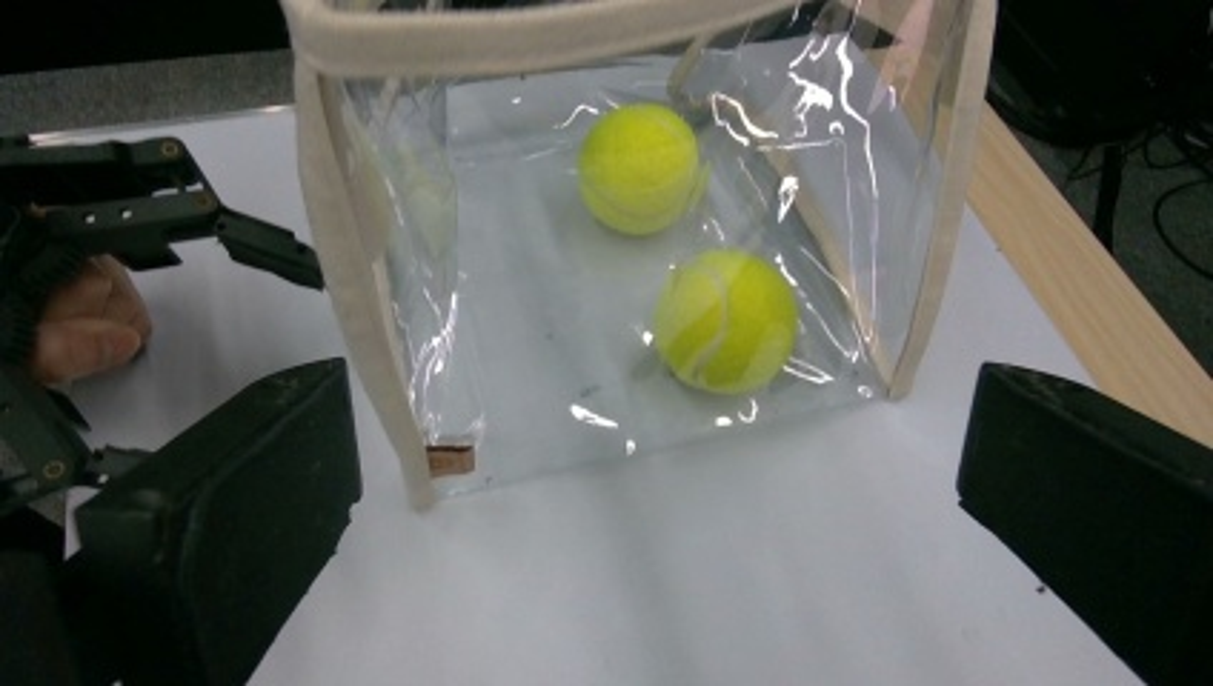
If I'm looking through this camera, how far away is the tennis ball at pixel (725, 324) in centimeters?
Answer:
26.7 centimeters from the camera.
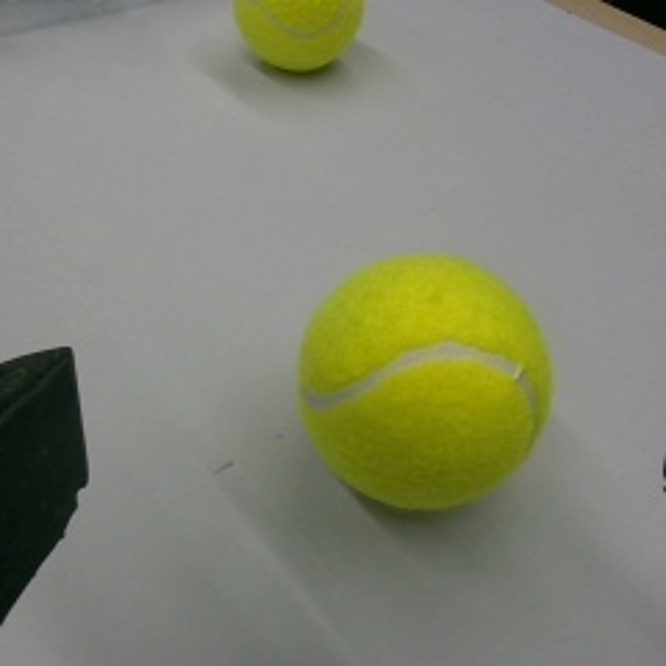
If I'm looking through this camera, how far away is the tennis ball at pixel (425, 359) in centimeters?
Answer:
13.1 centimeters from the camera.
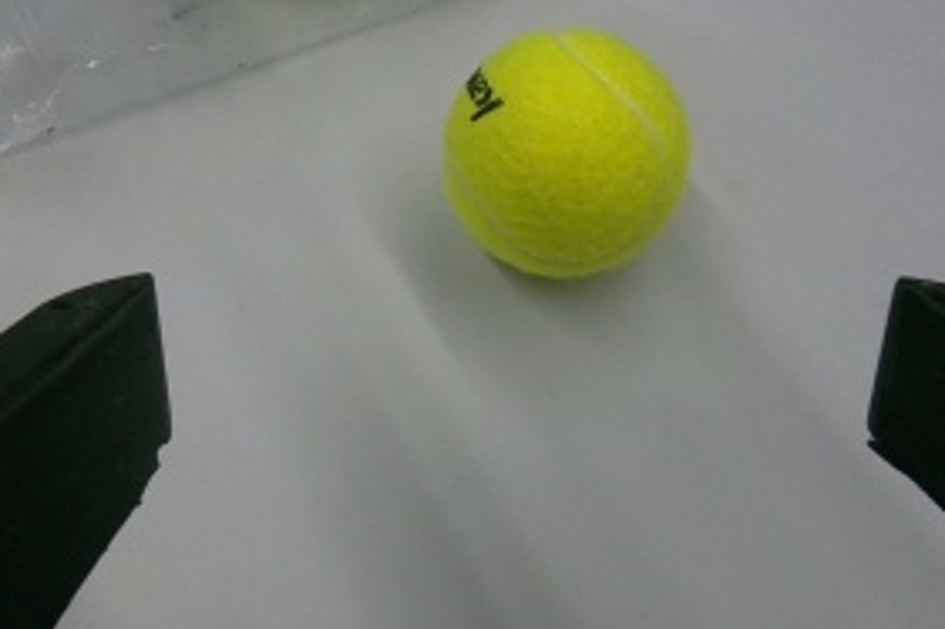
If I'm looking through this camera, how far away is the tennis ball at pixel (570, 136) in centimeters?
Answer:
16.9 centimeters from the camera.
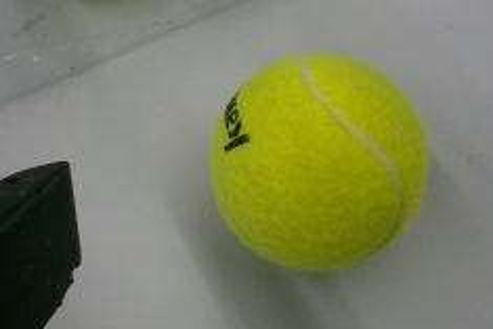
If I'm looking through this camera, how far away is the tennis ball at pixel (319, 160) in centimeters?
Answer:
11.2 centimeters from the camera.
